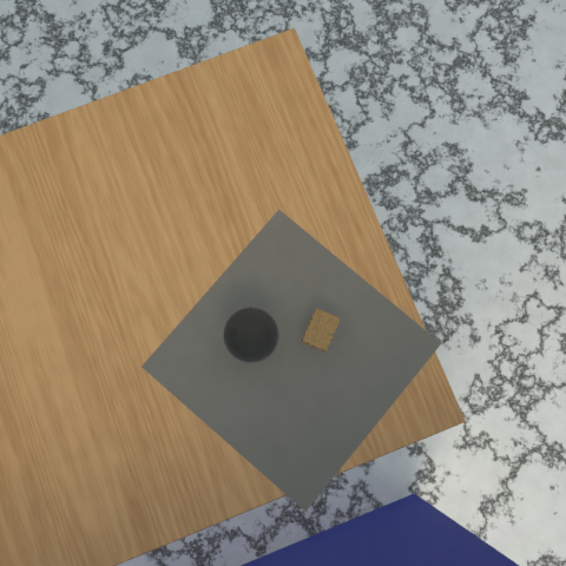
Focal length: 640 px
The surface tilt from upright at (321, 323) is 90°.
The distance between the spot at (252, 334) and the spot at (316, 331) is 0.110 metres.
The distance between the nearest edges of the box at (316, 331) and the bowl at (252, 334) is 0.044 metres.
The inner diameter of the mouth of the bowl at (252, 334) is 0.089 metres.
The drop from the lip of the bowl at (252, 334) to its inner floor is 0.046 metres.
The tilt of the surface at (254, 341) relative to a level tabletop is 0°.
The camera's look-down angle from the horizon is 81°.
